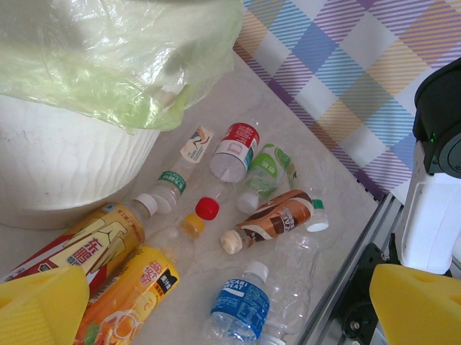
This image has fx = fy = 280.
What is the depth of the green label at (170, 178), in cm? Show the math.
Actual size ≈ 3.8 cm
Endpoints: (162, 173), (185, 188)
Size in the image = √((185 - 162)² + (188 - 173)²) = 27 px
Depth = focal length × actual size / size in the image = 280 × 3.8 / 27 = 39.4 cm
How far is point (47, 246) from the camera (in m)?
0.272
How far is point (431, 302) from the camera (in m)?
0.067
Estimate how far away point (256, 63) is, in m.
0.820
